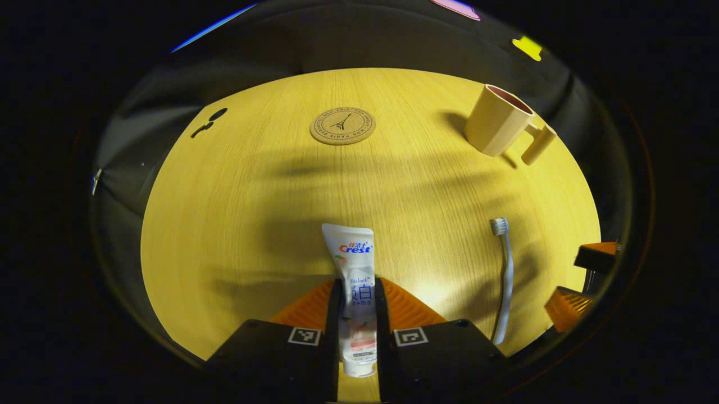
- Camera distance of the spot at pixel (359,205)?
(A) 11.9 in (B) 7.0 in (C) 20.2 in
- B
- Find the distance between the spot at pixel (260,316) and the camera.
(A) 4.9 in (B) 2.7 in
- A
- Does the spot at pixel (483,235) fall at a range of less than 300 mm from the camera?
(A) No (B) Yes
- B
